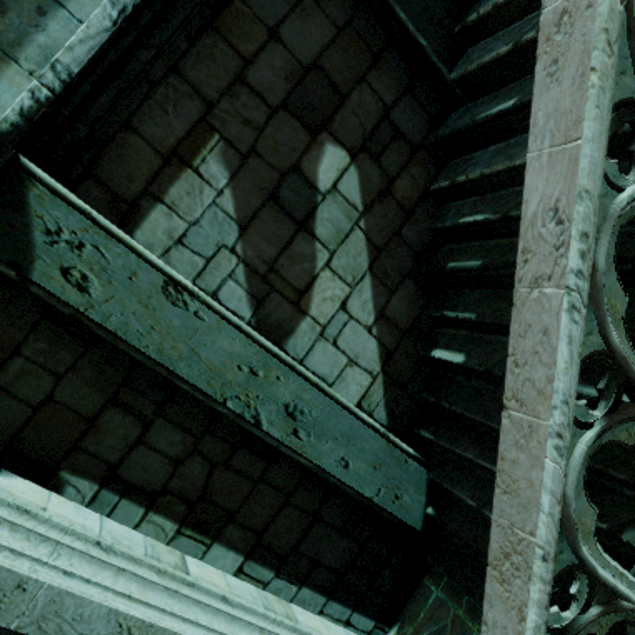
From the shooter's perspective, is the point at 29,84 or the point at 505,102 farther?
the point at 505,102

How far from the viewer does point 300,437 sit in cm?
442

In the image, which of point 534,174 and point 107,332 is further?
point 107,332

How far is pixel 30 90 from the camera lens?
3756 mm

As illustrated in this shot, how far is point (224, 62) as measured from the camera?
4345 millimetres

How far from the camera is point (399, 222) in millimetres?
4881

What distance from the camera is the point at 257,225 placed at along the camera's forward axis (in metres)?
4.47

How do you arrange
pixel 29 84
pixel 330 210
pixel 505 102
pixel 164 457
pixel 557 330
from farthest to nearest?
pixel 330 210, pixel 164 457, pixel 505 102, pixel 29 84, pixel 557 330

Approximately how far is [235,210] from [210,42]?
114 centimetres

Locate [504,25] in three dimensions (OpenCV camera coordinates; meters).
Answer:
(1.45, -2.19, 4.27)

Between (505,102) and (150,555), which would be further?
(505,102)

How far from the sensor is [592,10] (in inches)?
83.2

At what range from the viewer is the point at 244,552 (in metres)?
4.56

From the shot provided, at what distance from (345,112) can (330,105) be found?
134mm

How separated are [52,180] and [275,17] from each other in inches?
80.3

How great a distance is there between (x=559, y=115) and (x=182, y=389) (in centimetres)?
326

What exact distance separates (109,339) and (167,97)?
5.73ft

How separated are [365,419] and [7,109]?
3176 mm

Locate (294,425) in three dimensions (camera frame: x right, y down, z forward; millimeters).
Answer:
(-179, 912, 4394)

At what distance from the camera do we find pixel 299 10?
4514 millimetres

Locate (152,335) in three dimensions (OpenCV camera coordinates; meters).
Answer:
(-1.14, 0.16, 4.02)

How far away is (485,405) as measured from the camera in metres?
4.12

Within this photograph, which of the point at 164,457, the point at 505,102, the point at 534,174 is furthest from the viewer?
the point at 164,457
